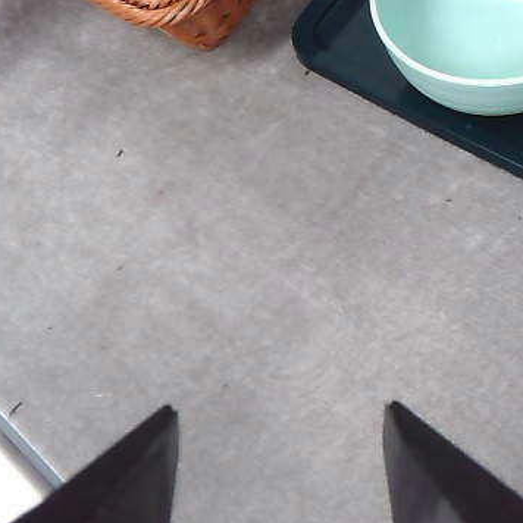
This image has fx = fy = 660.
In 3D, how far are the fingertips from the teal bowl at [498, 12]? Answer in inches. 12.2
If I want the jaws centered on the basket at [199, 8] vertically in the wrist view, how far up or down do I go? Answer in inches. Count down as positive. -2.9
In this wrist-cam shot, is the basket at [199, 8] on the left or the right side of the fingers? left
